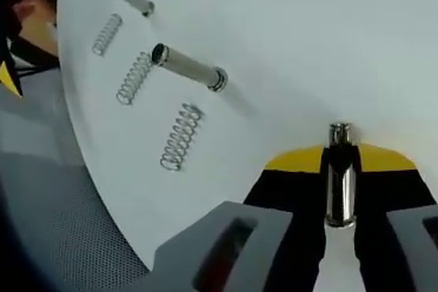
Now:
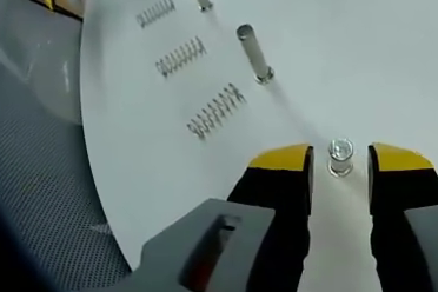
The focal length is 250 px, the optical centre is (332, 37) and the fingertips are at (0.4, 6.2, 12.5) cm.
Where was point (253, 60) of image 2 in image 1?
[195, 75]
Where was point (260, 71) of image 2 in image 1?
[210, 80]
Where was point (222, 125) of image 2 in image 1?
[192, 149]
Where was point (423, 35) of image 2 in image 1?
out of view
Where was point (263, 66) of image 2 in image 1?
[210, 75]
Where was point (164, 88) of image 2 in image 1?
[133, 119]
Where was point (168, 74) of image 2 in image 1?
[132, 101]
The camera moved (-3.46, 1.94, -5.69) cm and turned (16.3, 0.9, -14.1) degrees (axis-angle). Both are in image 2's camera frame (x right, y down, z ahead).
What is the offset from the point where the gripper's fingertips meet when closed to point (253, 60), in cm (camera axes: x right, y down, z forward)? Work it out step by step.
Match in image 1: (195, 75)
Lens distortion: too large to triangulate
Depth by eye ≈ 17.6 cm
Right of the camera ≈ -5.7 cm
Down from the camera ≈ 1.7 cm
Offset = (right, down, depth) − fingertips = (-5.7, 1.7, 17.6) − (0.4, 6.2, 12.5) = (-6.1, -4.5, 5.1) cm
Between the fingers? no
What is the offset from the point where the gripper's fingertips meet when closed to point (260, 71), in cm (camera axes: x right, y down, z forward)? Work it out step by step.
Match in image 1: (210, 80)
Lens distortion: too large to triangulate
Depth by eye ≈ 18.7 cm
Right of the camera = (x − centre x) × depth ÷ focal length = (260 − 332) × 18.7 ÷ 250 = -5.4 cm
Down from the camera = (y − centre y) × depth ÷ focal length = (71 − 37) × 18.7 ÷ 250 = 2.5 cm
Offset = (right, down, depth) − fingertips = (-5.4, 2.5, 18.7) − (0.4, 6.2, 12.5) = (-5.8, -3.7, 6.2) cm
Between the fingers? no
